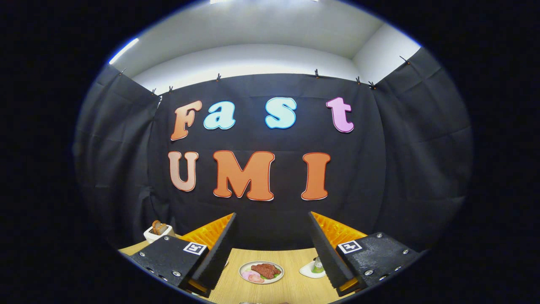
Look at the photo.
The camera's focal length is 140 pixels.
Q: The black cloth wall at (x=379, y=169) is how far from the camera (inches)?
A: Roughly 28.9 inches.
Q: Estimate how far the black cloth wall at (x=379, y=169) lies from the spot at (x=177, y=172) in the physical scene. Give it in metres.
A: Approximately 1.447 metres.
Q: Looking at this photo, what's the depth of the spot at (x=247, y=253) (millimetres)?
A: 590 millimetres, roughly.
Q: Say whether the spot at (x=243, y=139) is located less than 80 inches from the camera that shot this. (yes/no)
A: yes
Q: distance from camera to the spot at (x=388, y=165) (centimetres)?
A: Around 71.6 centimetres.
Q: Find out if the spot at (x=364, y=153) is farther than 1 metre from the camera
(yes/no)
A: no
